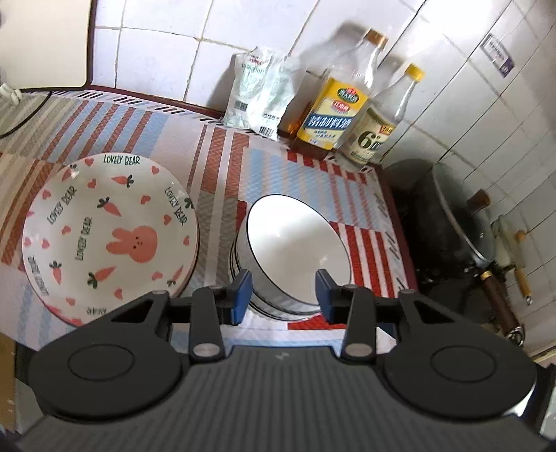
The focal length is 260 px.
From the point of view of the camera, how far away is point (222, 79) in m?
0.385

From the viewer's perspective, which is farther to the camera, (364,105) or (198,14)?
(364,105)

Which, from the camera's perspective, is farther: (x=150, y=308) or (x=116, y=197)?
(x=116, y=197)

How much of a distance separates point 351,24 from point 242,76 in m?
0.199

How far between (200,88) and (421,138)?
479 millimetres

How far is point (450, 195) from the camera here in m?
0.440

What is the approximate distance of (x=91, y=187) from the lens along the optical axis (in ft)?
0.809

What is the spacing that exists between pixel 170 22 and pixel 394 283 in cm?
53.9

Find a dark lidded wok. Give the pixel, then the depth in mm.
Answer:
[455,236], 399 mm

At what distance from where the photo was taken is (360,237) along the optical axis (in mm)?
418

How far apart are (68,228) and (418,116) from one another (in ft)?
2.084

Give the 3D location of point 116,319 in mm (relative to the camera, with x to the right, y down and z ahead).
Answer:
(-54, 34, 68)

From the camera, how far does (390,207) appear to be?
1.625 feet

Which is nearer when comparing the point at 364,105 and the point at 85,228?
the point at 85,228

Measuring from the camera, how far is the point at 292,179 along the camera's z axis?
1.413ft

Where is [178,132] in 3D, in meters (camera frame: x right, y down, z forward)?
(-0.167, -0.138, 0.388)

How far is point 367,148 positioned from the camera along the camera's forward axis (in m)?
0.454

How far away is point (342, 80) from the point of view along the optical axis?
35.9 cm
